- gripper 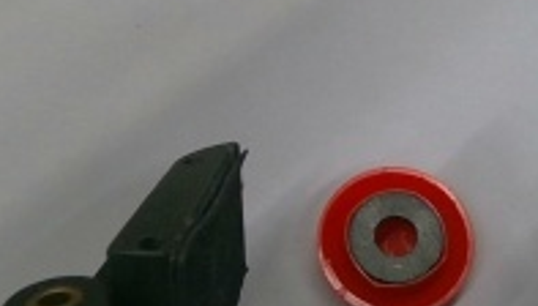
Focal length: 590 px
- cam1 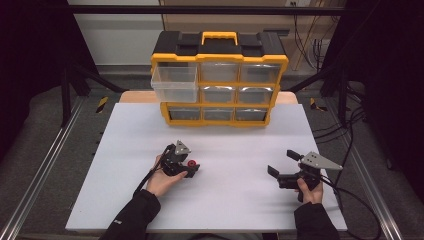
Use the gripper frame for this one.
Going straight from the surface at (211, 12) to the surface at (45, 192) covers 5.5 cm.
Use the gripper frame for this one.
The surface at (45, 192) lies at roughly 13.0 cm from the camera.
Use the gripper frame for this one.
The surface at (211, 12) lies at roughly 14.5 cm from the camera.
